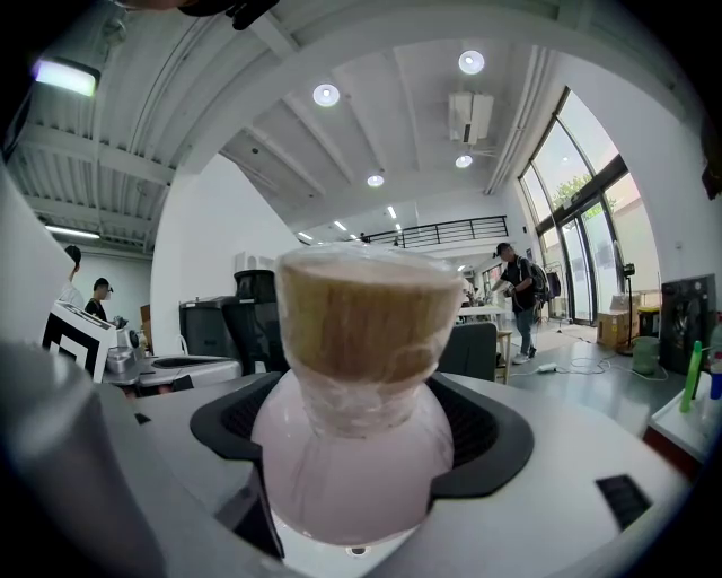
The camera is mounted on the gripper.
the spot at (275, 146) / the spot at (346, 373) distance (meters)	5.51
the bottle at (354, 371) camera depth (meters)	0.06
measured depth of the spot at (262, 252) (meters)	2.74
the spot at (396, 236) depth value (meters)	5.64
